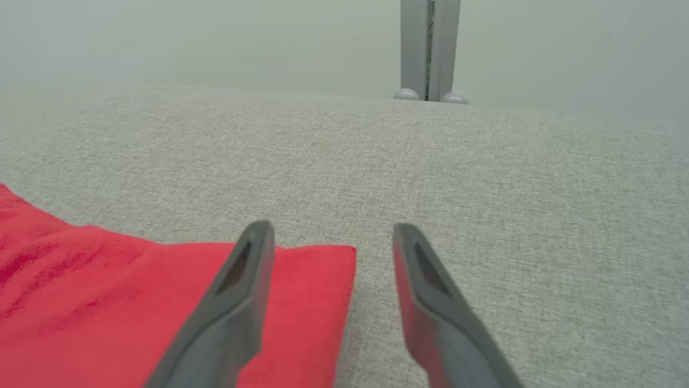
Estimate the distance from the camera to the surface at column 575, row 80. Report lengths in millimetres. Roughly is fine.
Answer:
573 millimeters
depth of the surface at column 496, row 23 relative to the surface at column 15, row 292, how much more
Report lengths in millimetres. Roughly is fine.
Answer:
385 millimeters
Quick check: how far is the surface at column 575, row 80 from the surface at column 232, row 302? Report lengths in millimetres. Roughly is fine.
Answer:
606 millimeters
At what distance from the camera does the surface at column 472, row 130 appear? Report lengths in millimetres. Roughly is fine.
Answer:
318 millimeters
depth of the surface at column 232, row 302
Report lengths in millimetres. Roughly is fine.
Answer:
84 millimeters
